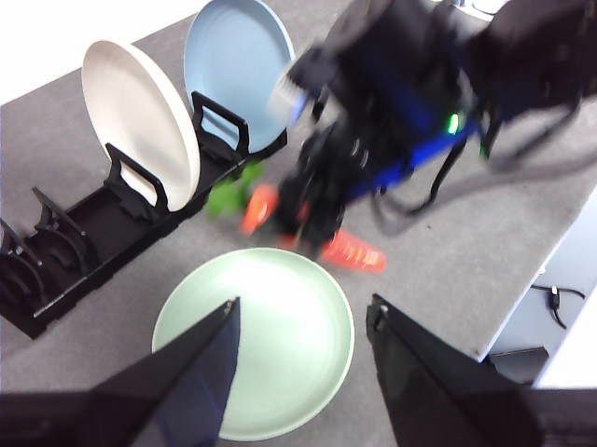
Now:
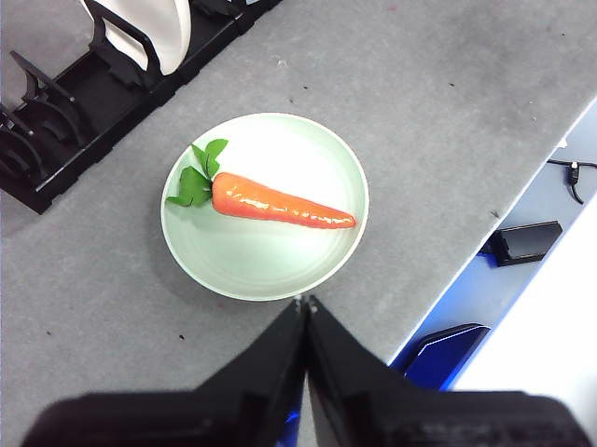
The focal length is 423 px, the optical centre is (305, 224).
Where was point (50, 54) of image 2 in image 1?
[66, 186]
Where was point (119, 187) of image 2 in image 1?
[115, 314]
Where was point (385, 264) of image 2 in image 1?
[372, 401]
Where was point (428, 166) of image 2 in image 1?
[411, 301]
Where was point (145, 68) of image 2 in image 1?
[153, 204]
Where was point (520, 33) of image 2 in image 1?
[487, 184]
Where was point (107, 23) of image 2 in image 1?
[123, 165]
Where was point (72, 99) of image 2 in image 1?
[83, 233]
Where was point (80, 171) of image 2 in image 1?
[79, 298]
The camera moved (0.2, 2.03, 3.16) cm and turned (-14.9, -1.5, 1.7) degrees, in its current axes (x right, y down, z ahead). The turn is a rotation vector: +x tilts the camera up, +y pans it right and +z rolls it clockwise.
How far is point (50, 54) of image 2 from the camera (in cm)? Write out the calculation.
In image 1: (66, 186)
Lens distortion: small
Without the rotation = (66, 186) rotated by (14.9, 1.5, -1.7) degrees = (65, 79)
Disparity in y = 79 - 54 = 25 px
Pixels from centre = 79 - 224 = -145 px
Depth = (focal length * move down - pixels from centre * move ahead) / disparity = (423 * 2.03 - (-145) * 3.16) / 25 = (858.69 - (-458.2)) / 25 = 1316.89 / 25 = 52.7 cm
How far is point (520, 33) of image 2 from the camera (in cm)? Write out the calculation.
In image 1: (487, 184)
Lens distortion: small
Without the rotation = (487, 184) rotated by (14.9, 1.5, -1.7) degrees = (509, 60)
Disparity in y = 60 - 33 = 27 px
Pixels from centre = 60 - 224 = -164 px
Depth = (focal length * move down - pixels from centre * move ahead) / disparity = (423 * 2.03 - (-164) * 3.16) / 27 = (858.69 - (-518.24)) / 27 = 1376.93 / 27 = 51.0 cm
